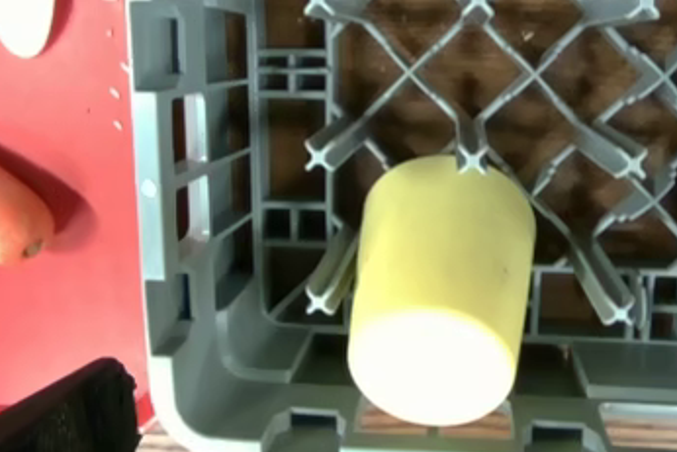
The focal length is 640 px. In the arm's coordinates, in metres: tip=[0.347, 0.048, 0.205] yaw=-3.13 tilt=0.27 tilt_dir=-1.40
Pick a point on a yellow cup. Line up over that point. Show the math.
Yellow cup: at (445, 259)
Where the gripper would land: (429, 192)
Error right in the image ≈ 0.006 m
Error up in the image ≈ -0.018 m
Image right, in the arm's axes = (cos(yaw), sin(yaw)) = (cos(-3.13), sin(-3.13)) = (-1.000, -0.012)
Image up, in the arm's axes = (-sin(yaw), cos(yaw)) = (0.012, -1.000)
Move = error right * image right + error up * image up = 0.006 * (-1.000, -0.012) + (-0.018) * (0.012, -1.000) = (-0.006, 0.018) m
New position = tip + move = (0.347, 0.048) + (-0.006, 0.018) = (0.341, 0.066) m
Length of the move = sqrt((-0.006)^2 + 0.018^2) = 0.019 m
Lined up before the move (within 0.02 m)? 0.019 < 0.02, so yes
